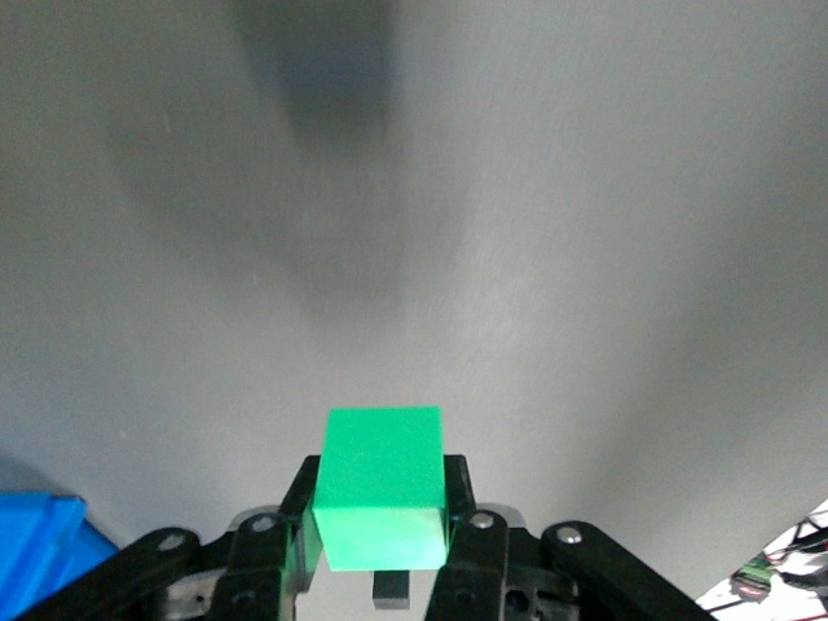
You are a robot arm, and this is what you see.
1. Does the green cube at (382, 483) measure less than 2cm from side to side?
no
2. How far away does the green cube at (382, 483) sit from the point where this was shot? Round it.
13cm.
